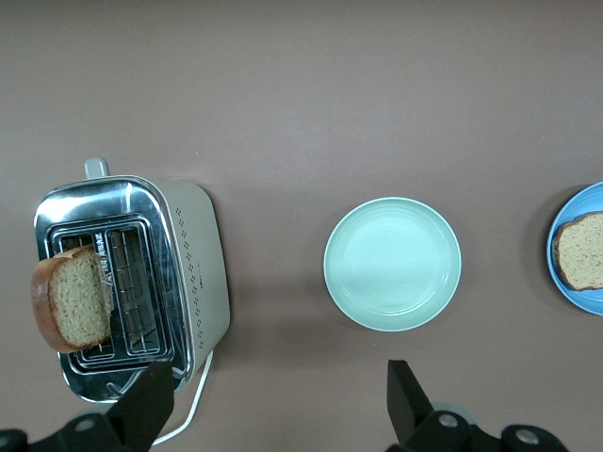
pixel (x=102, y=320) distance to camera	40.5 cm
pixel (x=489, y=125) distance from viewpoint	52.7 cm
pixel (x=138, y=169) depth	56.1 cm
